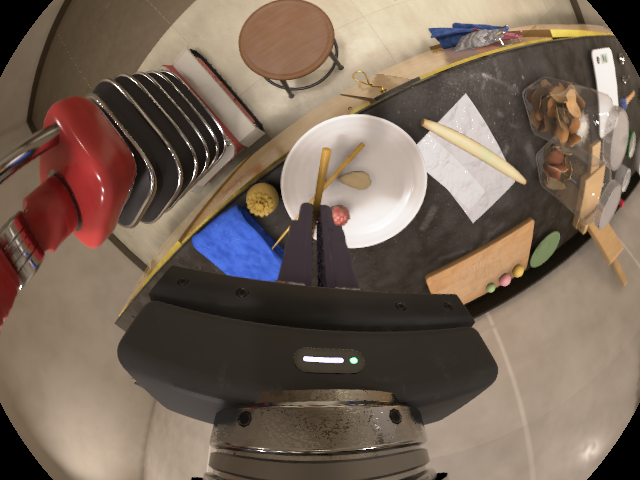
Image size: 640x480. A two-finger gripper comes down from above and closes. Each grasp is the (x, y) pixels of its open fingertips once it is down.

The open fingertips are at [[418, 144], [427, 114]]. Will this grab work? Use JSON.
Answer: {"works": false, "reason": "off_balance"}

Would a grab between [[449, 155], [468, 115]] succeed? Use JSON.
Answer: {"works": false, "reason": "off_balance"}

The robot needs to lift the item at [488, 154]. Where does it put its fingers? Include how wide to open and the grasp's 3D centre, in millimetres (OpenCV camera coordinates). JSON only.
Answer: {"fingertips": [[477, 165], [488, 141]], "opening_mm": 44, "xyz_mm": [249, -132, 247]}

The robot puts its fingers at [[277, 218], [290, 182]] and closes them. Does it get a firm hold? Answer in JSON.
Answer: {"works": false, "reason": "slips"}

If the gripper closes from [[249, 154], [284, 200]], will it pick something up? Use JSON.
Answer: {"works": false, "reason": "slips"}

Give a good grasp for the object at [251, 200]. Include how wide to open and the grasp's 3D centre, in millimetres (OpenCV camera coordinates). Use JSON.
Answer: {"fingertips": [[250, 171], [273, 217]], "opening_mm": 82, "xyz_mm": [-83, -64, 300]}

